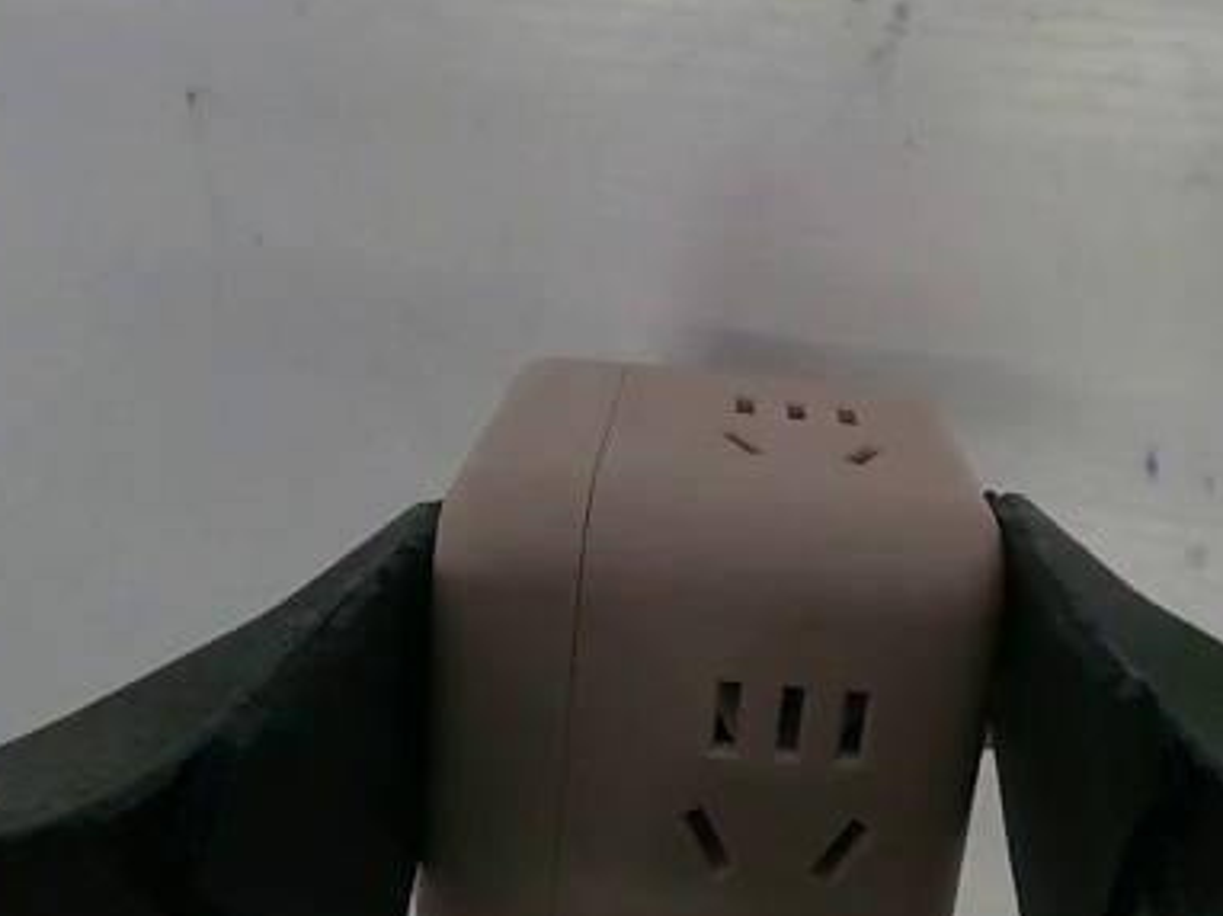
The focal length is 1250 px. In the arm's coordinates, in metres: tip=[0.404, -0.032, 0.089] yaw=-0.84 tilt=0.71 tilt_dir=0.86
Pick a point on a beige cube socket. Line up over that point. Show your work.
Beige cube socket: pixel (712, 651)
Going straight down, the gripper lands at: (726, 514)
Gap right in the image: about 0.004 m
Gap up in the image: about -0.003 m
Image right, in the arm's axes = (cos(yaw), sin(yaw)) = (cos(-0.84), sin(-0.84)) = (0.667, -0.745)
Image up, in the arm's axes = (-sin(yaw), cos(yaw)) = (0.745, 0.667)
Move = gap right * image right + gap up * image up = 0.004 * (0.667, -0.745) + (-0.003) * (0.745, 0.667) = (0.000, -0.005) m
Target = tip + move = (0.404, -0.032) + (0.000, -0.005) = (0.404, -0.037) m
Distance to move = sqrt(0.000^2 + (-0.005)^2) = 0.005 m
Lined up already (within 0.02 m)? 0.005 < 0.02, so yes
